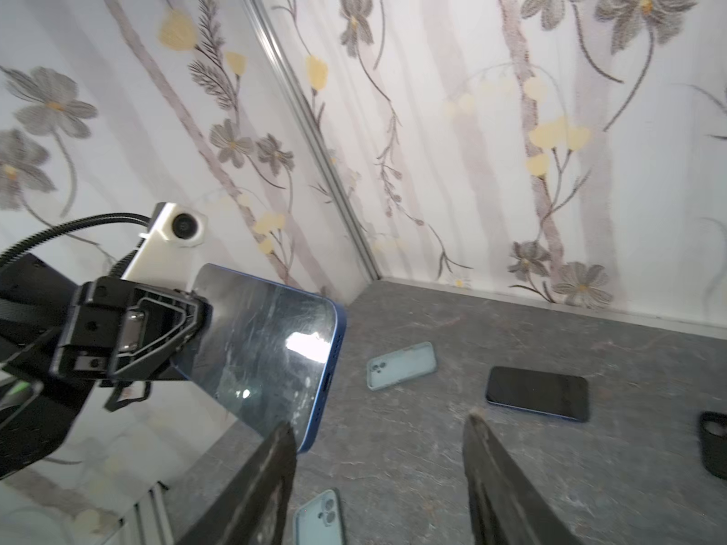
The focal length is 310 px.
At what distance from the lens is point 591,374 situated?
48.2 cm

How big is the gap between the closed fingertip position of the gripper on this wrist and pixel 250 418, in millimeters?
99

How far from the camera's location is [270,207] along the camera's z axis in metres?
0.814

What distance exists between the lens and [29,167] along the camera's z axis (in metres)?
0.540

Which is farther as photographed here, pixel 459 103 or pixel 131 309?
pixel 459 103

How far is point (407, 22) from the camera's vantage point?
0.542 metres

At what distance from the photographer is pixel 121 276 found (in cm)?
27.0

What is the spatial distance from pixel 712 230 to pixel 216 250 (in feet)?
2.981

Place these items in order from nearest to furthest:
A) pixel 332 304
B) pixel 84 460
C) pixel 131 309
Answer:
pixel 332 304, pixel 131 309, pixel 84 460

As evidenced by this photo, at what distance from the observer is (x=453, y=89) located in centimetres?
55.6

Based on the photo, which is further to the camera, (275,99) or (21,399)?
(275,99)

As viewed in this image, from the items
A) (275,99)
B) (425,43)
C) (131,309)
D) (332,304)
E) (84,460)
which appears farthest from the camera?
(275,99)

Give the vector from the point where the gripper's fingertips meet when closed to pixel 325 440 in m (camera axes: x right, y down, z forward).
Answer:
(-0.074, 0.254, 0.510)

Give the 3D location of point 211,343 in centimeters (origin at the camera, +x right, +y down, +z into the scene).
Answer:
(-9.9, 4.3, 20.8)

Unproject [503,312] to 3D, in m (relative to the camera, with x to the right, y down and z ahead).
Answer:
(0.307, 0.080, 0.663)

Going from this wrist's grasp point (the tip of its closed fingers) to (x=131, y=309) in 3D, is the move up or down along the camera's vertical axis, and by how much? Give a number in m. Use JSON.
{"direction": "up", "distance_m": 0.021}

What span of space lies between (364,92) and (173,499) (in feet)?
2.955

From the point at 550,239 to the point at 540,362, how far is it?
0.224 meters

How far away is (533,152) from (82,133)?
0.812 metres

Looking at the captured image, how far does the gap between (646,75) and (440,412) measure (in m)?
0.553

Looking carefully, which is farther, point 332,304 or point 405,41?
point 405,41

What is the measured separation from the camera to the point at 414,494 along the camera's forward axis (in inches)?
18.24

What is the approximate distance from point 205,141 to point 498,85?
2.025 ft

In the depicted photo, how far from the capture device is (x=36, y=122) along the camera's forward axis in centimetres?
53.8

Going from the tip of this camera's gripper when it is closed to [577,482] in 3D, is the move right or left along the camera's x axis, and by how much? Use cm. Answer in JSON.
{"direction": "right", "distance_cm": 26.8}

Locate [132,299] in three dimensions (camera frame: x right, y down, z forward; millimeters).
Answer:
(-179, 19, 249)

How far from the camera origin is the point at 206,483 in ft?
2.142
